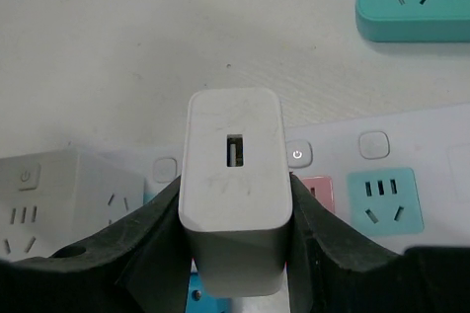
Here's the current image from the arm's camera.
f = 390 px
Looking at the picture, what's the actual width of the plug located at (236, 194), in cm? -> 3.1cm
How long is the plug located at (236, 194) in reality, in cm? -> 7.8cm
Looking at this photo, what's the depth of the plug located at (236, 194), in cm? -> 10.9cm
